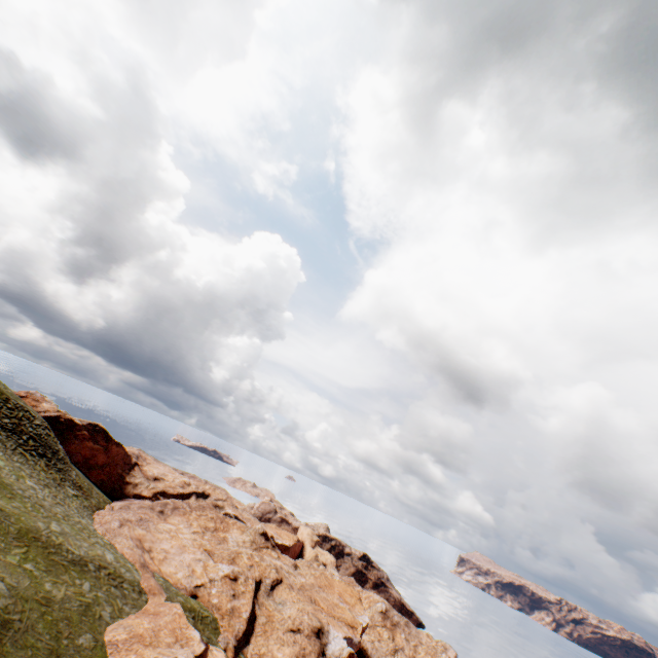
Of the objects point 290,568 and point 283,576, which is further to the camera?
point 290,568

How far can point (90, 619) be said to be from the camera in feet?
63.9

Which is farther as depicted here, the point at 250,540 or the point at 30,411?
the point at 250,540

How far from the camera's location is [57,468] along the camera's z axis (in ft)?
129

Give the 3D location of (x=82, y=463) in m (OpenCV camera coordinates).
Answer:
(-39.29, 21.41, 52.50)

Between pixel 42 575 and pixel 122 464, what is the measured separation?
48153 mm

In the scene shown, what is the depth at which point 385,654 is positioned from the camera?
52.3m

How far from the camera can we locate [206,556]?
40.8 meters

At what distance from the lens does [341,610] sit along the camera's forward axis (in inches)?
1773

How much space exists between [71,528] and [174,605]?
1145 cm

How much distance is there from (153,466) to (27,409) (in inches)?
1769

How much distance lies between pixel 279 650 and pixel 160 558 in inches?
602

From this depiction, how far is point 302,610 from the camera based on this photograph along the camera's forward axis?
119 ft

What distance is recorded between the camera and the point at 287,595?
39.8m

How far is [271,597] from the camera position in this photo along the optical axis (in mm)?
39312

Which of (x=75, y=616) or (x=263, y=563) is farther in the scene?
(x=263, y=563)

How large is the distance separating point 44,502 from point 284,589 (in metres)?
28.6

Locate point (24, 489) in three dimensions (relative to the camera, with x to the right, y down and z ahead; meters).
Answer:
(-27.02, 14.26, 29.16)

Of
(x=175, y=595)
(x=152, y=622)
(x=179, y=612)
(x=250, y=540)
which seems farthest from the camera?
(x=250, y=540)

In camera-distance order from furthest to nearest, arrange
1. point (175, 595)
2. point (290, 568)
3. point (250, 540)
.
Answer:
1. point (250, 540)
2. point (290, 568)
3. point (175, 595)

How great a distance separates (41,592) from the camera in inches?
724

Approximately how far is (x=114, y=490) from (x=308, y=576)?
3554 cm

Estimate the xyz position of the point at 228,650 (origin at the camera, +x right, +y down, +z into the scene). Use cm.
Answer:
(-871, 2791, 2858)
